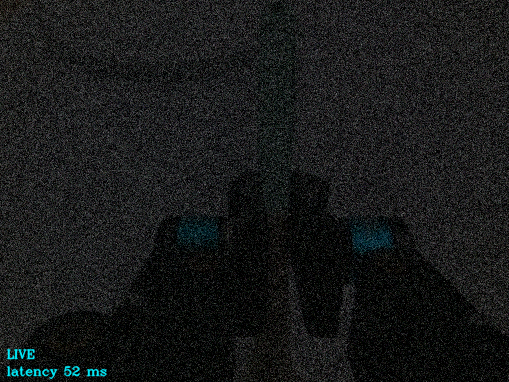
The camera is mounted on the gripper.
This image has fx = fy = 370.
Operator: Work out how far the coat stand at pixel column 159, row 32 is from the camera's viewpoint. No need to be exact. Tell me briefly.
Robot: 25 cm or so.
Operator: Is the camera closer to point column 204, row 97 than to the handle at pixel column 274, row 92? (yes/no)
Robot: no
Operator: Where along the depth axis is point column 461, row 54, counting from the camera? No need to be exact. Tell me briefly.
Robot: About 26 cm from the camera.
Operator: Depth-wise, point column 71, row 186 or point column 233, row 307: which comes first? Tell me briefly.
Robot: It looks like point column 233, row 307 is nearer.
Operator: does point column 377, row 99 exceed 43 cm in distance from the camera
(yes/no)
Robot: no
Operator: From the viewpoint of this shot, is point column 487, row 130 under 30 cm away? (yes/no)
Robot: yes
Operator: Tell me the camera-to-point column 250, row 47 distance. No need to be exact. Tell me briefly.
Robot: Estimated at 24 cm.
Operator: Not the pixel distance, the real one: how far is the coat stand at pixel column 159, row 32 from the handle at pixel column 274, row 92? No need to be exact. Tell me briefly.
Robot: Looks like 18 cm.
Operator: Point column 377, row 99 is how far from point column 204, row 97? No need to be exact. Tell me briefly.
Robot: I get 11 cm.
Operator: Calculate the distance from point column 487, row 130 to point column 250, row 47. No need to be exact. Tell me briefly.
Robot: About 15 cm apart.
